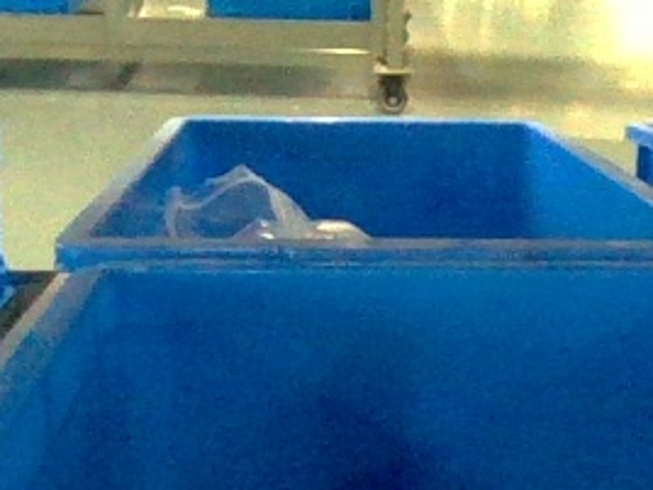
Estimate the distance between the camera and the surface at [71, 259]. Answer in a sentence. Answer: The surface at [71, 259] has a depth from the camera of 480 millimetres.
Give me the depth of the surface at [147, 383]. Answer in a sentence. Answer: The estimated depth of the surface at [147, 383] from the camera is 473 millimetres.
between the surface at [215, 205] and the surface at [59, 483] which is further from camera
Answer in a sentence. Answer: Between the surface at [59, 483] and the surface at [215, 205], the one that lies farther from the camera is the surface at [215, 205].
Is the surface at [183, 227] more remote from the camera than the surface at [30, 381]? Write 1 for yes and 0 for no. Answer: 1
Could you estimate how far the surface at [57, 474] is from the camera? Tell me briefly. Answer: The surface at [57, 474] sits 354 millimetres from the camera.
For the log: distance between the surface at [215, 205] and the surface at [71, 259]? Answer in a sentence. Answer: Going straight from the surface at [215, 205] to the surface at [71, 259] covers 253 millimetres.
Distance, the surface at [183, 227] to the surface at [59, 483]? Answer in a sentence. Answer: The real-world distance between the surface at [183, 227] and the surface at [59, 483] is approximately 387 millimetres.
